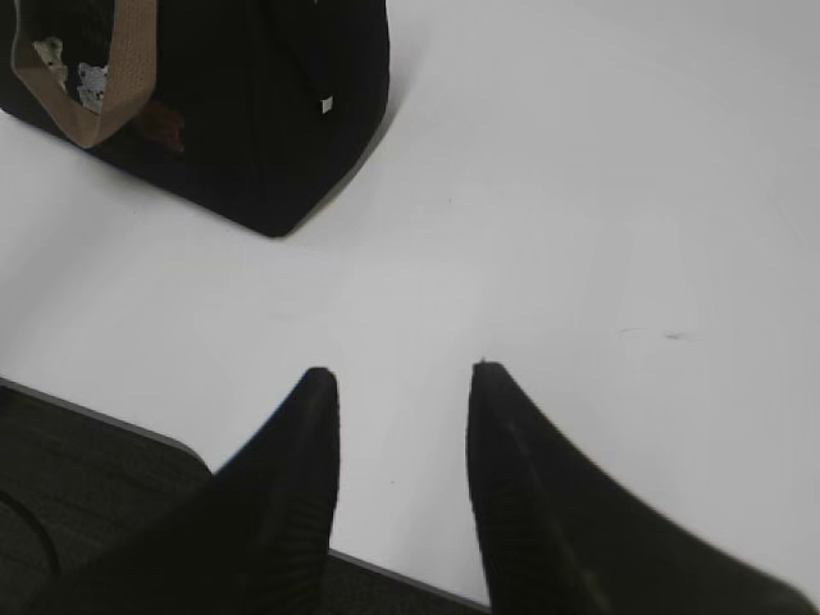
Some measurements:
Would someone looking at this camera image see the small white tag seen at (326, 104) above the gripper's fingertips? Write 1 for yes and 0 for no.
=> 1.
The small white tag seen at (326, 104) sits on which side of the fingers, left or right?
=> Left, no doubt.
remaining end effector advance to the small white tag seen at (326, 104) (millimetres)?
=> Around 306 mm to go.
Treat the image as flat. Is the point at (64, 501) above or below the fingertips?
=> In the image, the point at (64, 501) is below the fingertips.
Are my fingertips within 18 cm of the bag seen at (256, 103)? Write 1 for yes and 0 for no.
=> 0
